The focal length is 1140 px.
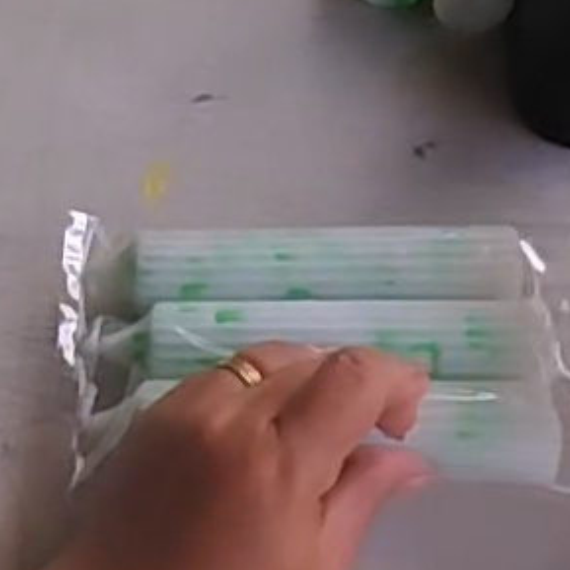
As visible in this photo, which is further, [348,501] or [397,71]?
[397,71]

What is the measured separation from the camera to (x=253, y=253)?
0.405 metres

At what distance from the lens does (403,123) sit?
1.604ft

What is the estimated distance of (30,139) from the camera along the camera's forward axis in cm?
46.7

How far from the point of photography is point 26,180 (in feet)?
1.489

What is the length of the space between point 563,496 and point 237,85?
0.225 m

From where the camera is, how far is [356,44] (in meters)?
0.514

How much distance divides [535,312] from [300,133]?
138 mm

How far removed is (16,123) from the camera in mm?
470

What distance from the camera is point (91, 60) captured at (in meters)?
0.498

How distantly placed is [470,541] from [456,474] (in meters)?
0.022

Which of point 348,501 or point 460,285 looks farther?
point 460,285

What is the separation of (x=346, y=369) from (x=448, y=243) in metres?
0.113

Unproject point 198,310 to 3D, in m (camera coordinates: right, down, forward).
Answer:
(-0.030, 0.009, 0.390)

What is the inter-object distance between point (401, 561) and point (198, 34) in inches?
10.29

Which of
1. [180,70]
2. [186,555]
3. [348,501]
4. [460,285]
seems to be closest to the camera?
[186,555]

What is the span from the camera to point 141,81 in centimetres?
49.4

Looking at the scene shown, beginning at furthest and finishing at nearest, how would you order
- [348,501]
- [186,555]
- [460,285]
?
[460,285] → [348,501] → [186,555]

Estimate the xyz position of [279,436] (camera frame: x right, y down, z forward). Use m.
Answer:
(-0.002, 0.041, 0.306)

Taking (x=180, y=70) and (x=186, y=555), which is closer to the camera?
(x=186, y=555)

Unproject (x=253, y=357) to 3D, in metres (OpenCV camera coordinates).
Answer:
(-0.010, 0.022, 0.342)

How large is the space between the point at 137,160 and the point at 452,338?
15.5 cm

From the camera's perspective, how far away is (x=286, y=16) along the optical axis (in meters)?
0.525
